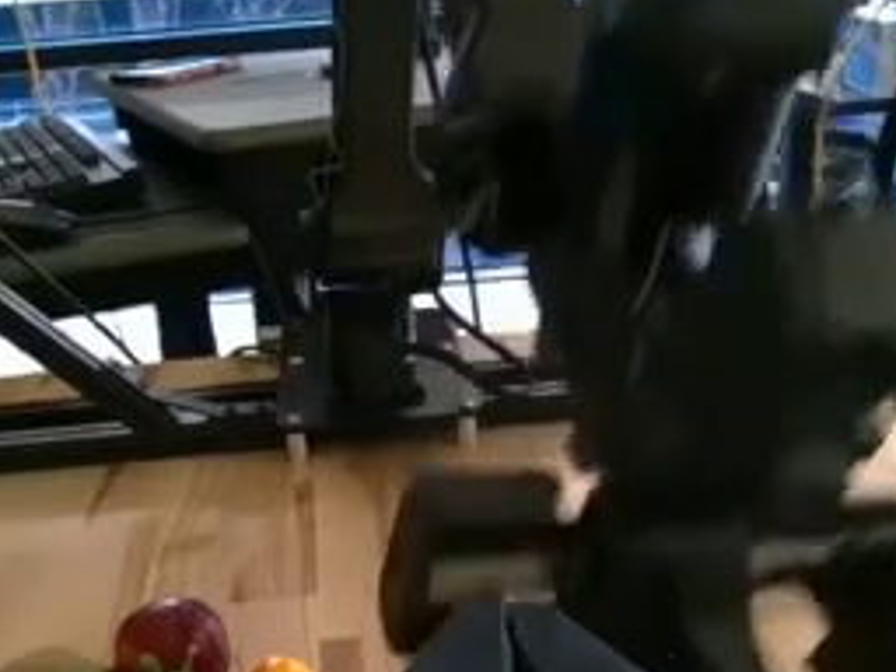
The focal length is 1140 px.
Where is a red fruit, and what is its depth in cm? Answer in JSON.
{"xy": [173, 656], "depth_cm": 45.3}
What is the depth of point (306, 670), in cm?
46.2
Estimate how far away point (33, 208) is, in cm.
94.6
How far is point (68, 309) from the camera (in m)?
0.919
